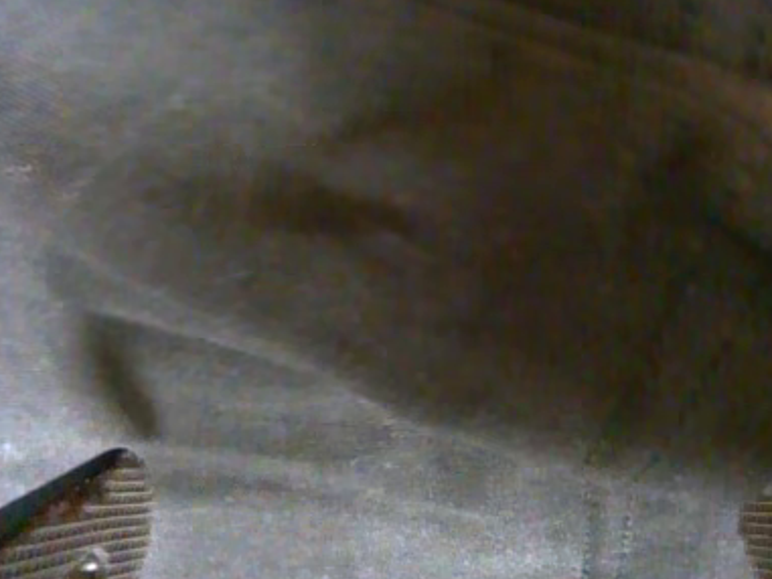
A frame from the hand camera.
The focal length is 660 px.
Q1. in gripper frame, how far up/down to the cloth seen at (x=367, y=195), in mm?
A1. Go 41 mm up.

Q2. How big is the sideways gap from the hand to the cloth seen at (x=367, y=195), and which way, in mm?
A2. It comes to 10 mm left.

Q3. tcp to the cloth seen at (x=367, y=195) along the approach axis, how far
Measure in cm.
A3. Close to 1.1 cm.

